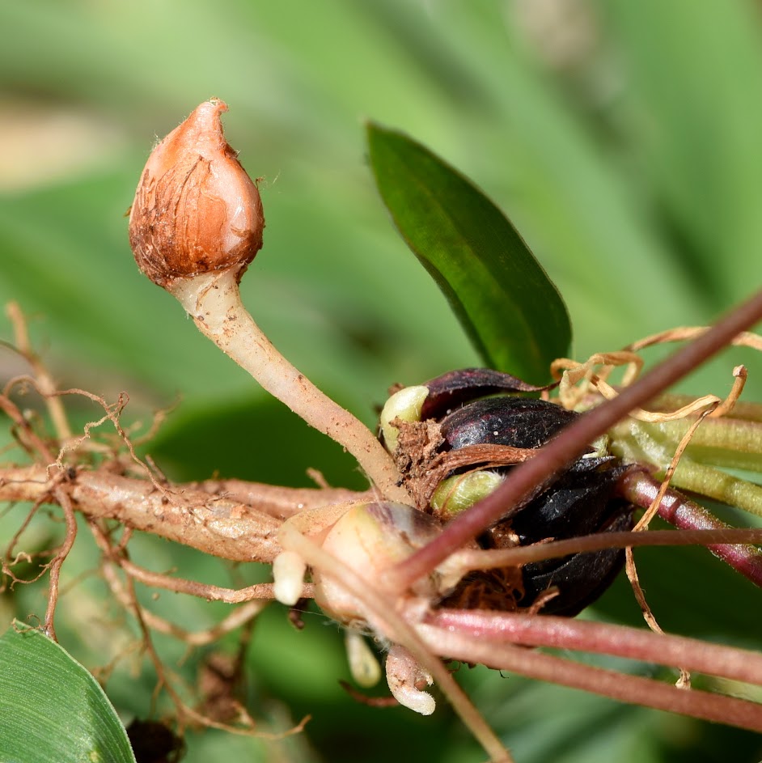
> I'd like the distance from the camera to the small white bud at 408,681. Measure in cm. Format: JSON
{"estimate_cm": 10.5}
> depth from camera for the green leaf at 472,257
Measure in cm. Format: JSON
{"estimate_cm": 12.4}
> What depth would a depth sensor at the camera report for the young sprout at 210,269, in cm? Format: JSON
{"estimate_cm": 10.7}
